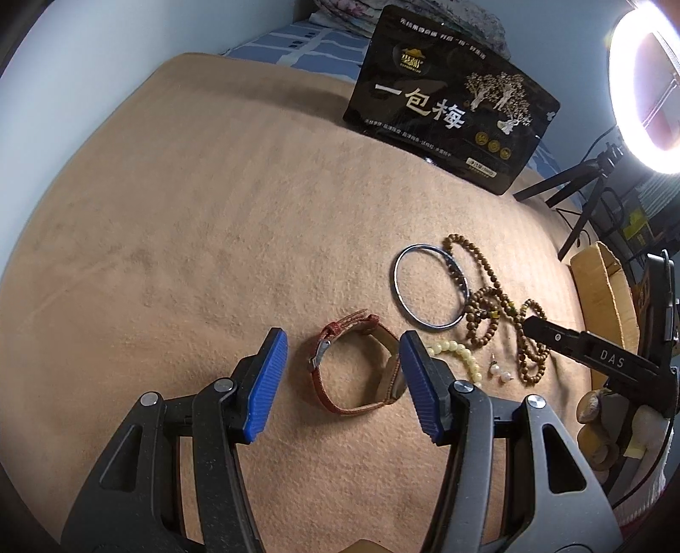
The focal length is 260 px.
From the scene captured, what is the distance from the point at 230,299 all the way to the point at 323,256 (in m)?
0.069

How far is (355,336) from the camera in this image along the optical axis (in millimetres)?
161

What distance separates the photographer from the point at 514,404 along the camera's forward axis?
0.218ft

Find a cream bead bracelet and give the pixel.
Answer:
(457, 353)

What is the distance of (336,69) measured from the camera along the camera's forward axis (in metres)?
0.385

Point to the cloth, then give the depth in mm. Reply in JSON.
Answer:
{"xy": [191, 234], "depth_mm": 158}

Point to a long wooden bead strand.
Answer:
(497, 302)

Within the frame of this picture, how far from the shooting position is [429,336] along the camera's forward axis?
175mm

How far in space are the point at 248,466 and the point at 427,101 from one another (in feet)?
1.148

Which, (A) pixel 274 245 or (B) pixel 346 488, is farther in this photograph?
(A) pixel 274 245

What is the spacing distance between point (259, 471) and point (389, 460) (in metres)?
0.077

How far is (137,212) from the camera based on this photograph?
151 millimetres

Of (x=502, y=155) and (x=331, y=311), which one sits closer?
(x=331, y=311)

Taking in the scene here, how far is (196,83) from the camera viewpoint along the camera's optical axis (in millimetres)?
238

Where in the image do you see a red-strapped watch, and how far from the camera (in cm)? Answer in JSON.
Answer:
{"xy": [335, 383], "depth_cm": 14.4}

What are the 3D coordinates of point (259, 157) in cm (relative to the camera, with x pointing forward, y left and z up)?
(20.7, 7.1, 9.7)

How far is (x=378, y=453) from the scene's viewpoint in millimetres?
128

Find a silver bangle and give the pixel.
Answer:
[432, 286]

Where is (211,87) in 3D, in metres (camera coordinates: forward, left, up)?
(0.242, 0.162, 0.228)

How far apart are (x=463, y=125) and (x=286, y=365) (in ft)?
0.975

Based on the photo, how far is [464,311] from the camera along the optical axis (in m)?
0.191

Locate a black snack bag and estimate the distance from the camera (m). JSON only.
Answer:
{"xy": [450, 101], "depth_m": 0.229}
